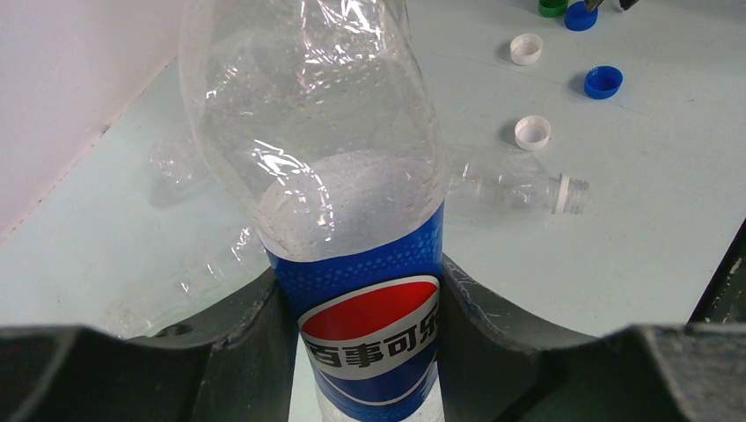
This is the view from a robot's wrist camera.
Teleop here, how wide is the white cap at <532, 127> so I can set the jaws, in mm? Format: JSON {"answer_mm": 31}
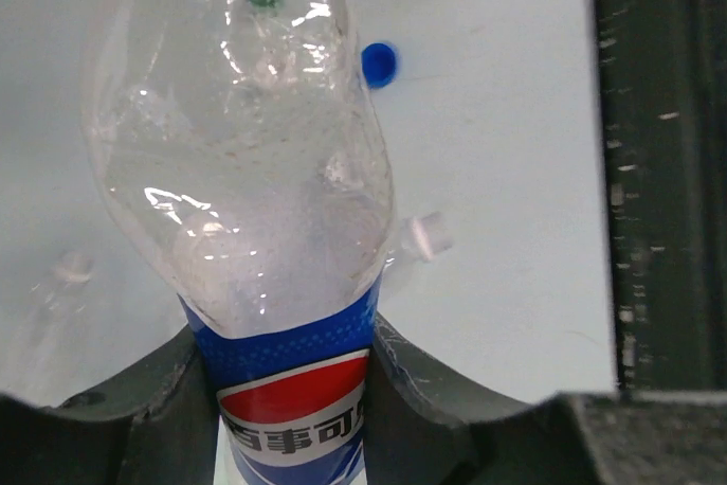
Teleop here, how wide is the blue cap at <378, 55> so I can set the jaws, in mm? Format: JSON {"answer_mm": 26}
